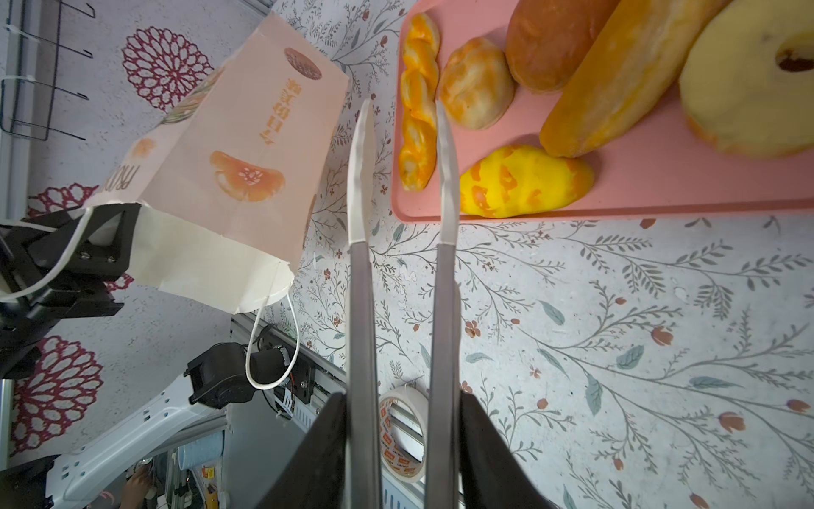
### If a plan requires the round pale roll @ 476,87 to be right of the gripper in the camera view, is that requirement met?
yes

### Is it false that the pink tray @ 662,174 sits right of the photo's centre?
no

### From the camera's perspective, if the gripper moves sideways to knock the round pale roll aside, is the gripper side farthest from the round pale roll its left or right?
left

